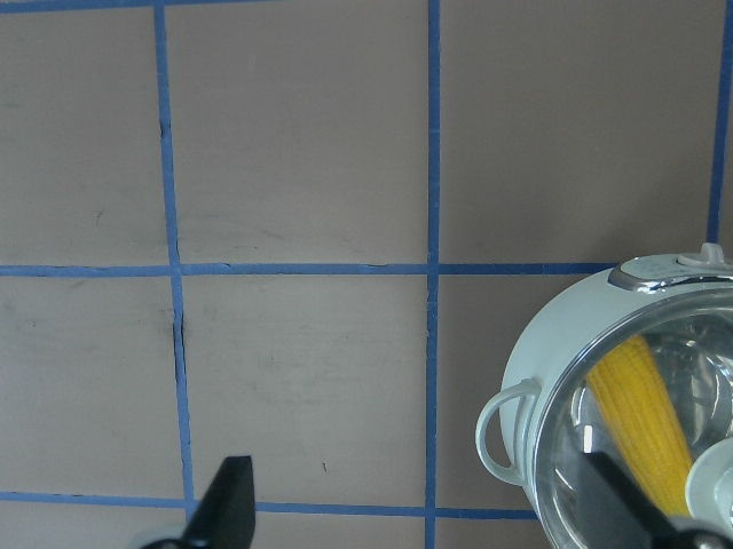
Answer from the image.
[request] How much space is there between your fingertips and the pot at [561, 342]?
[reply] approx. 24 cm
